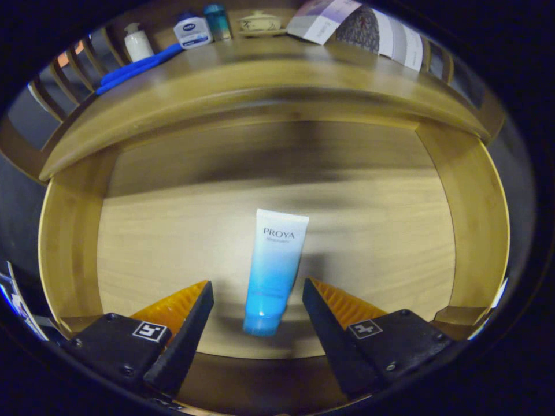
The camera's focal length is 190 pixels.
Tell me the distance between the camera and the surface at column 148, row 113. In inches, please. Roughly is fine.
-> 3 inches
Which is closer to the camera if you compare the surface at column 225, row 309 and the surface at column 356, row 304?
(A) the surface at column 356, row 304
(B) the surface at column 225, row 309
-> A
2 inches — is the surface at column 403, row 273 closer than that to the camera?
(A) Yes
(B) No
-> B
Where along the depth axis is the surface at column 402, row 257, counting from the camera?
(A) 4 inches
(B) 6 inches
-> B
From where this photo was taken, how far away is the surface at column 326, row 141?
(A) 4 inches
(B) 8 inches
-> B
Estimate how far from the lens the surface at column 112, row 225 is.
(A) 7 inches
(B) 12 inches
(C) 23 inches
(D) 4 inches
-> A
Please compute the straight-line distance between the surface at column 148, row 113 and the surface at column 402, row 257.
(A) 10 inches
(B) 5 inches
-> A
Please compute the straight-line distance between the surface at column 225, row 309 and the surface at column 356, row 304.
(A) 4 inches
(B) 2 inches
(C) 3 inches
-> A
